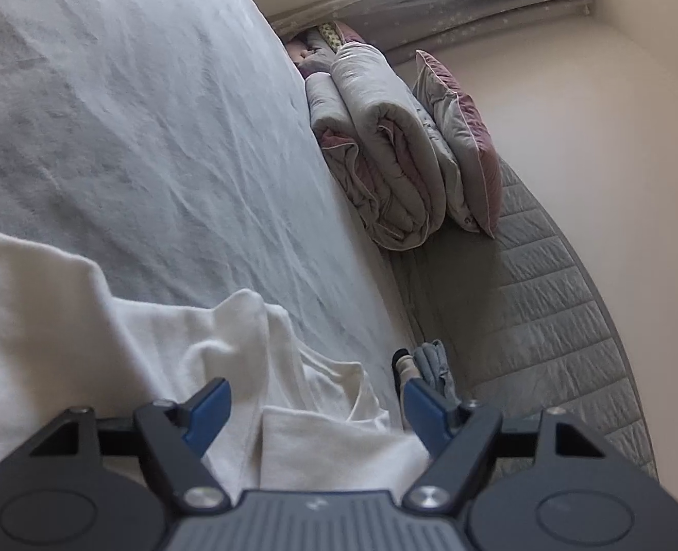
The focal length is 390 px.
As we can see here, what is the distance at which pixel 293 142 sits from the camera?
2.025 feet

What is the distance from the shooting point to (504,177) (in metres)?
1.410

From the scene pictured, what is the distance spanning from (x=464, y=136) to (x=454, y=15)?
153.0 centimetres

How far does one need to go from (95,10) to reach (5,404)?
9.47 inches

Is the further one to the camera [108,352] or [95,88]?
[95,88]

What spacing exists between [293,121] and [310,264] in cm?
39.5

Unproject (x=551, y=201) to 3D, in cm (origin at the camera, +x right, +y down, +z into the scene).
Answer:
(84.4, -30.1, 135.2)

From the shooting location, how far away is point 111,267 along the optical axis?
138mm

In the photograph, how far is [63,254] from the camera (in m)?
0.105

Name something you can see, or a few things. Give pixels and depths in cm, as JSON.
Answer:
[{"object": "bed", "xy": [114, 111], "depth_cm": 17.1}, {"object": "white garment", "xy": [12, 318], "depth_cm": 8.4}]

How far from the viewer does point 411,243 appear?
3.784ft

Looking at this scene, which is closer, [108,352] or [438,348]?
[108,352]

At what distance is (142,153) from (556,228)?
4.559 feet

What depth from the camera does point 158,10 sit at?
26.9cm

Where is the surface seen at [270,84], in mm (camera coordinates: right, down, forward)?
(-120, -352, 640)

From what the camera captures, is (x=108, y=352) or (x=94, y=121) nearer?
(x=108, y=352)

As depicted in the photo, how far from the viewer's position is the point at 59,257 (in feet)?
0.340

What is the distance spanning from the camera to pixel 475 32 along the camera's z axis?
6.591 ft
